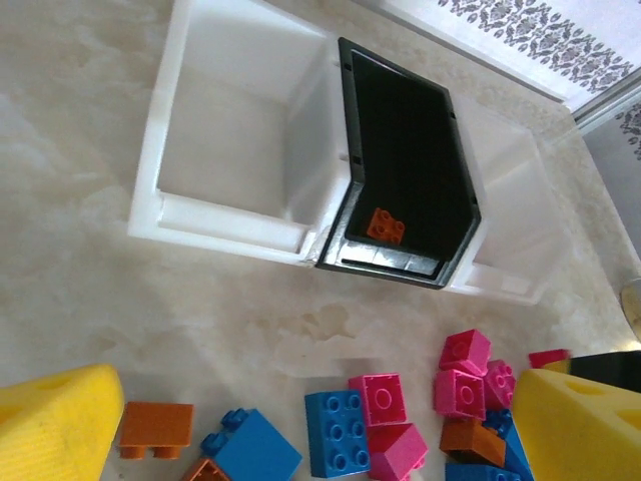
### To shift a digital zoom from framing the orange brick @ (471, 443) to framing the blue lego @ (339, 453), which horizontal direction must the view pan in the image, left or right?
left

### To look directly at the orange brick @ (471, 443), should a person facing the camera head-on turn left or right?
left

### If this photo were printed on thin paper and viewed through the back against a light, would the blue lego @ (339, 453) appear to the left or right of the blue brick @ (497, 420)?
right

